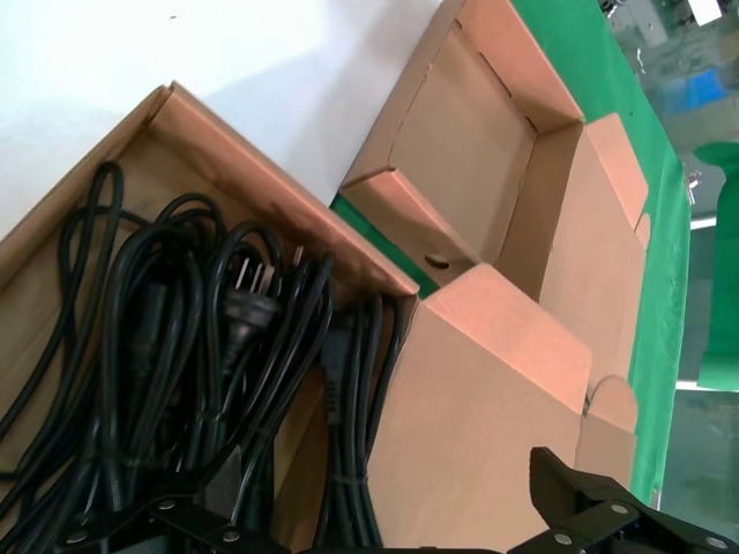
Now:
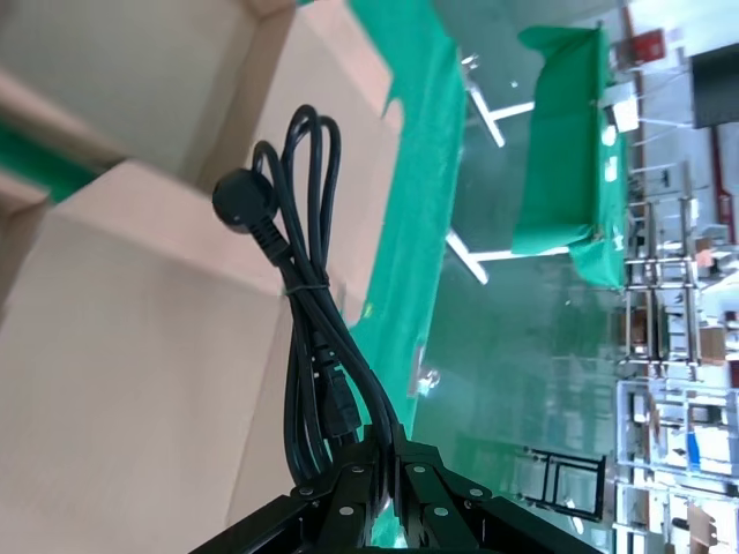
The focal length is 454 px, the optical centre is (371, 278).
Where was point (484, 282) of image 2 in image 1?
hidden
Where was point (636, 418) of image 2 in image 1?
out of view
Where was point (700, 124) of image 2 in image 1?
out of view
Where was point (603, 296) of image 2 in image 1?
out of view
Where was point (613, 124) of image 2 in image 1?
out of view
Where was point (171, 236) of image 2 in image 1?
[504, 339]
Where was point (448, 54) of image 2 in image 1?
[675, 170]
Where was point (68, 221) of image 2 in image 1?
[431, 315]
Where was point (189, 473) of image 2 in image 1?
out of view
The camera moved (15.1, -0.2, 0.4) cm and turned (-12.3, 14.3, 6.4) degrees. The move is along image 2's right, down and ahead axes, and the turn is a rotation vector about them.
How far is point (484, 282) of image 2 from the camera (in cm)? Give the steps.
Match in image 1: hidden, so can't triangulate
Depth by eye ≈ 234.4 cm
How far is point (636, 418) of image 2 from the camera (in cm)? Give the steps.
Match in image 1: out of view, so can't triangulate
Depth by eye ≈ 423.3 cm
